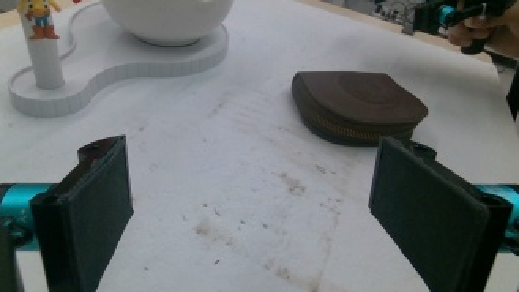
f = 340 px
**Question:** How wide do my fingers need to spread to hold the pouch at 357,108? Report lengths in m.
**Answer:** 0.111 m

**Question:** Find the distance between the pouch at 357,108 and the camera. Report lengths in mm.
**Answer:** 275 mm

